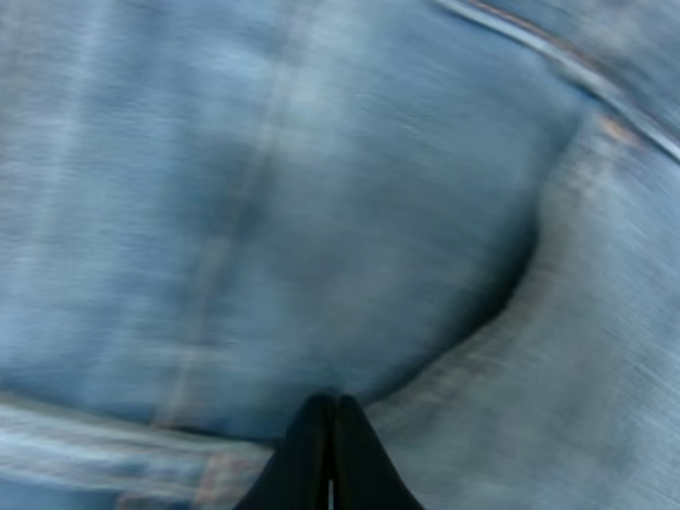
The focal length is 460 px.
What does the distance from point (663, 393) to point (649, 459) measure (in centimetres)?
2.0

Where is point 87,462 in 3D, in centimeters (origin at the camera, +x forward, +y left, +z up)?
(9.4, 5.3, -4.3)

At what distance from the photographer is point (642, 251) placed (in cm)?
12.2

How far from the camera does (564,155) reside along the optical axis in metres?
0.116

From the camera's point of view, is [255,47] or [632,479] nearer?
[255,47]

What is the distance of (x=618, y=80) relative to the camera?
11.8cm

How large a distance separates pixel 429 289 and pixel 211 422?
5.9 cm

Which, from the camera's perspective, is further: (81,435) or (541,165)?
(541,165)

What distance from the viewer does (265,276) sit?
0.102 m

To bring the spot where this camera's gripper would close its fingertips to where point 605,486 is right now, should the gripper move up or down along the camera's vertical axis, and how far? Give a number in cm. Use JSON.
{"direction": "down", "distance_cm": 3.1}

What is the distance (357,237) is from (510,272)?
0.135 ft

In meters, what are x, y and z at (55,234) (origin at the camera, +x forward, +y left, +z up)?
(0.090, 0.057, 0.004)

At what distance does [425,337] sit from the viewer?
114 mm

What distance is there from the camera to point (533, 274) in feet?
0.387

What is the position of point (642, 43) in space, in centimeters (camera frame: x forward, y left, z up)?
(11.7, -7.7, 5.4)

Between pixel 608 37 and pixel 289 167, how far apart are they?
0.087 meters

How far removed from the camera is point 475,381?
4.63 inches

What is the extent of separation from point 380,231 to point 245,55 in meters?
0.048

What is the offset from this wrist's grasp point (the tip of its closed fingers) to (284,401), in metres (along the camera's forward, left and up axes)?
(0.010, 0.010, 0.000)

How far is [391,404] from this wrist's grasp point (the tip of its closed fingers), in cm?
2.5

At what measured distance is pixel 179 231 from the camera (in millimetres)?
97

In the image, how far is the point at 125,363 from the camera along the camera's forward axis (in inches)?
3.76

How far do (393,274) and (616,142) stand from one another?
6.9 cm

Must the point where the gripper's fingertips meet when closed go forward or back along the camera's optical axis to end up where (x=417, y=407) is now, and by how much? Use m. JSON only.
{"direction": "forward", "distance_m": 0.020}

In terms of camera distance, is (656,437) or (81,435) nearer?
(81,435)
